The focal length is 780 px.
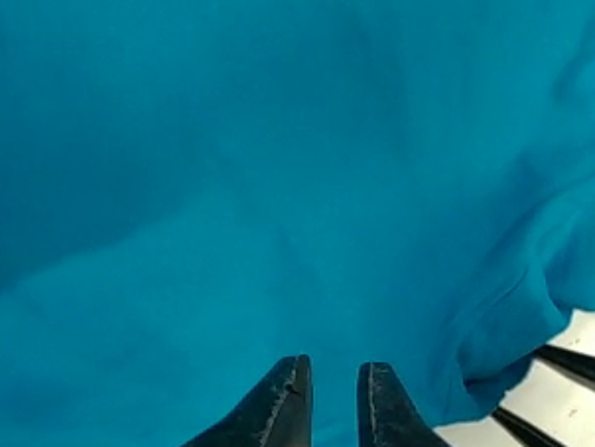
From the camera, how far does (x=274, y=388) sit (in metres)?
0.124

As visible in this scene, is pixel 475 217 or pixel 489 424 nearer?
pixel 475 217

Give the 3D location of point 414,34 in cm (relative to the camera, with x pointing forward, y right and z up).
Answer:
(19.6, 3.0, 4.7)

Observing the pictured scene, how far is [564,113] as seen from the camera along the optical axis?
24.4 centimetres

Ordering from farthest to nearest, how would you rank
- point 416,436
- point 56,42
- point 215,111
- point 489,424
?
point 489,424 > point 215,111 > point 56,42 > point 416,436

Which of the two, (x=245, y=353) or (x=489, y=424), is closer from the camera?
(x=245, y=353)

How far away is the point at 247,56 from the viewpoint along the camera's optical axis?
174 mm

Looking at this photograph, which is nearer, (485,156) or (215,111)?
(215,111)

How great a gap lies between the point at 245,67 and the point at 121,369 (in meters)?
0.078

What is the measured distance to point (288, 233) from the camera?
20.1 centimetres

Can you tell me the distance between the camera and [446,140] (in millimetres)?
219

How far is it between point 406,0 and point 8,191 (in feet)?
0.332

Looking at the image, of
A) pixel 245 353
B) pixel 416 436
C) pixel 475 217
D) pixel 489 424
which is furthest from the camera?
pixel 489 424

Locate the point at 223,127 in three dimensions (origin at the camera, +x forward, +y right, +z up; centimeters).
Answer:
(17.8, -1.6, 2.1)

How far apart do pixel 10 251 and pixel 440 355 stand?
13.8 centimetres

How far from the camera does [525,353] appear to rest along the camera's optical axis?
25.9 centimetres

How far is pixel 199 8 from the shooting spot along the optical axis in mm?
164

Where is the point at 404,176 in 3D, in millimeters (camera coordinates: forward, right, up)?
(215, 30, 13)

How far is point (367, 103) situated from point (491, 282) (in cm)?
8.0

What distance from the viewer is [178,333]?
19.6 cm

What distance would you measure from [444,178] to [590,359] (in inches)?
3.50

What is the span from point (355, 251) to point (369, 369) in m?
0.082

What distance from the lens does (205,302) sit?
7.72 inches
